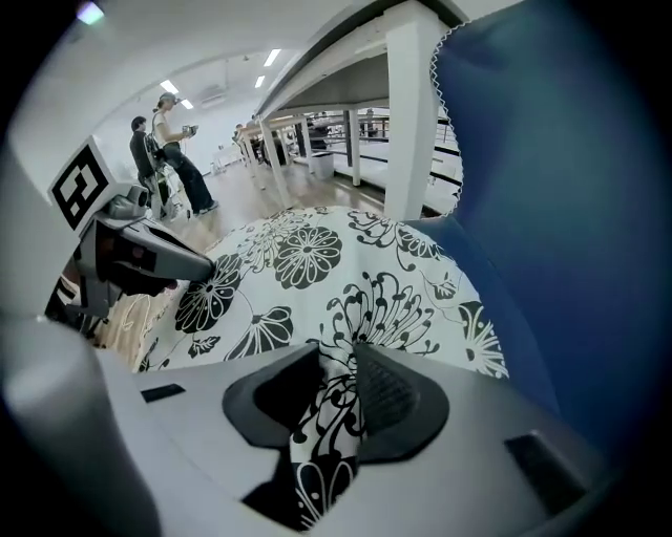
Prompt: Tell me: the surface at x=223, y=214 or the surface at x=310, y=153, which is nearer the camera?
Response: The surface at x=223, y=214 is closer.

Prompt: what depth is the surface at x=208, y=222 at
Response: 1.38 m, roughly.

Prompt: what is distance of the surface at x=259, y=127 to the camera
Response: 1.30 m.

